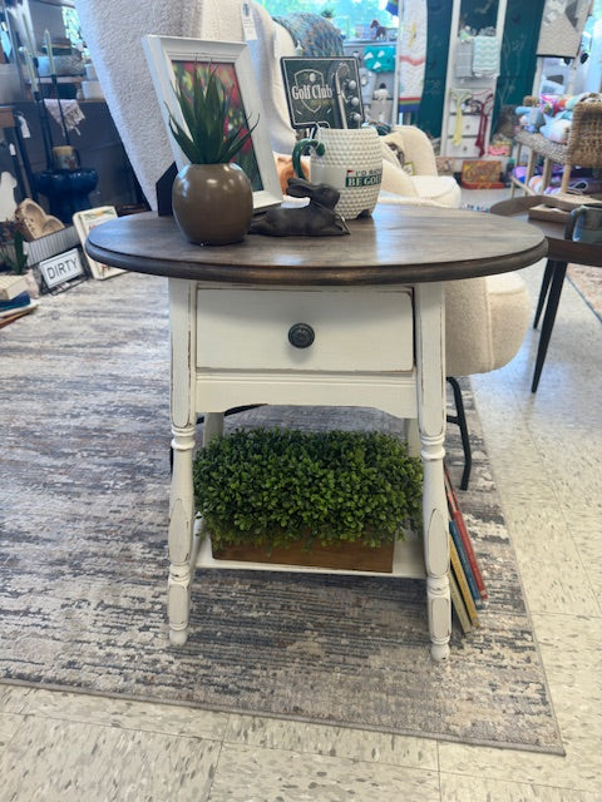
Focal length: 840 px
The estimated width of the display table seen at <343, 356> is 0.625 m.
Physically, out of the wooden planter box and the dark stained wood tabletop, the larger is the dark stained wood tabletop.
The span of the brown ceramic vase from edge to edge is 0.112 m.
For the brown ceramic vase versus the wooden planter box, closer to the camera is the brown ceramic vase.
